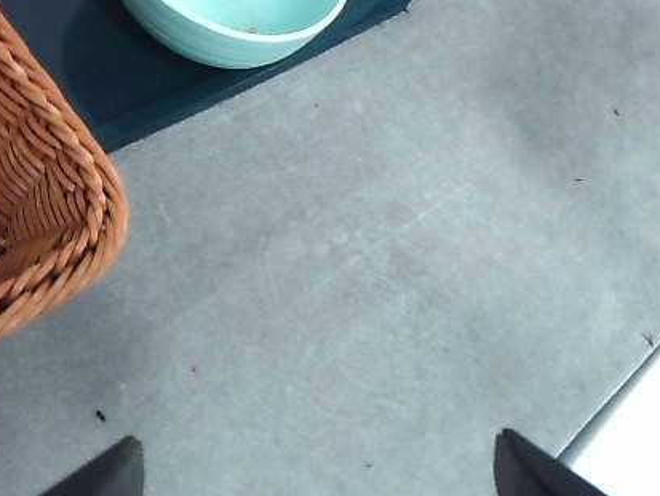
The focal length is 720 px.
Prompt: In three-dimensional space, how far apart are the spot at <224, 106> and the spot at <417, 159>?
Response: 113mm

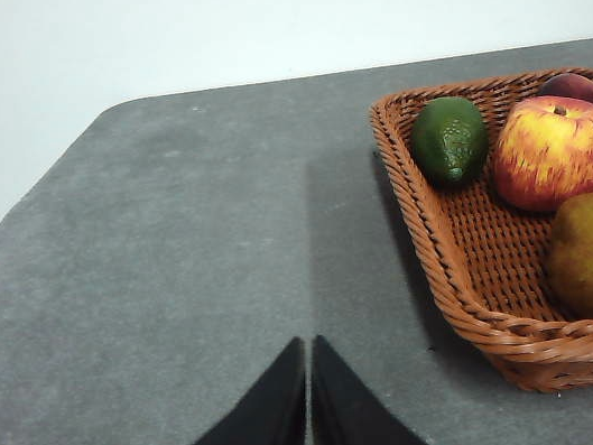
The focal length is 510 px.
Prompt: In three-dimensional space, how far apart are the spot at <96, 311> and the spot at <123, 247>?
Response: 72mm

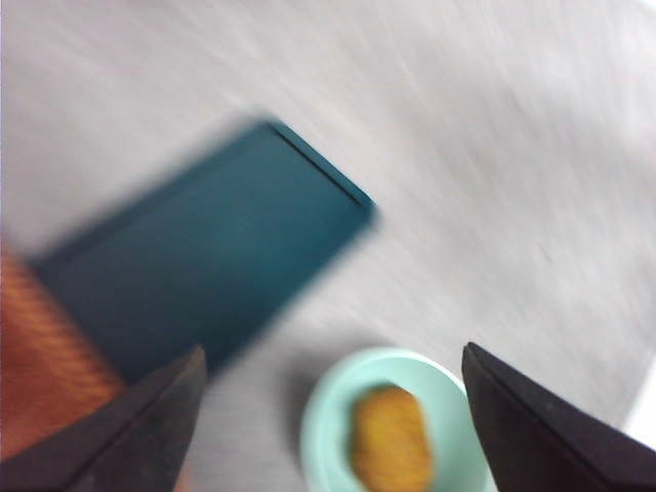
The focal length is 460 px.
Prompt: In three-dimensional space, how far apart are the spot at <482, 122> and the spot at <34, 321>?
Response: 452mm

